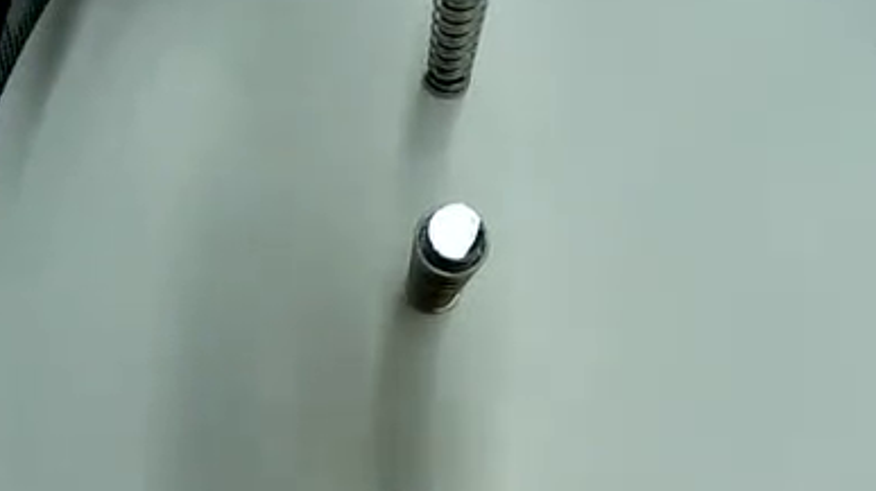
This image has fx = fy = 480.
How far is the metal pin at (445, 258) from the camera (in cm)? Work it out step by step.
Real size ≈ 1.4 cm
Edges: (413, 254), (480, 263)
Apparent size = √((480 − 413)² + (263 − 254)²) = 68 px
Depth = focal length × real size / apparent size = 480 × 1.4 / 68 = 9.9 cm
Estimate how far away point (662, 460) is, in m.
0.147
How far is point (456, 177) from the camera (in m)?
0.158
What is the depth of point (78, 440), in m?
0.140
